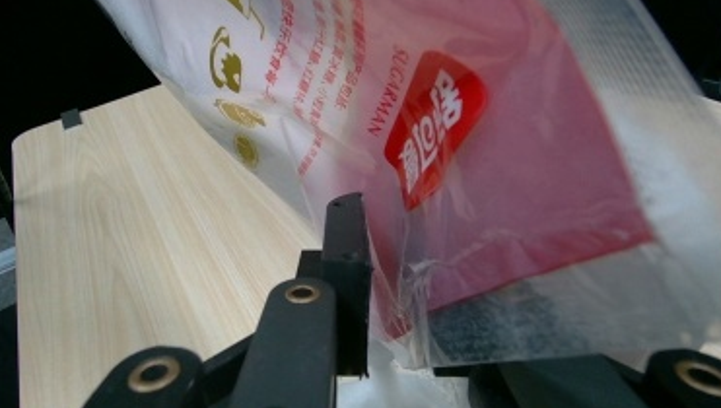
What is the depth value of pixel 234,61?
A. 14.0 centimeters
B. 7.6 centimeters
A
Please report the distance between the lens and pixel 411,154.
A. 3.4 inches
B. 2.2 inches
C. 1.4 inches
A
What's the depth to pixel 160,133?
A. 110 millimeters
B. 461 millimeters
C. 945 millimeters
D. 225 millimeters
B
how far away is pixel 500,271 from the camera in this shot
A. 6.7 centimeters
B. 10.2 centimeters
A
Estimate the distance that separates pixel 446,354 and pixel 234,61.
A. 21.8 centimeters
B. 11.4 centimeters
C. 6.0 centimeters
B
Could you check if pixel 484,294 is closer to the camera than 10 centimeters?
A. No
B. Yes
B
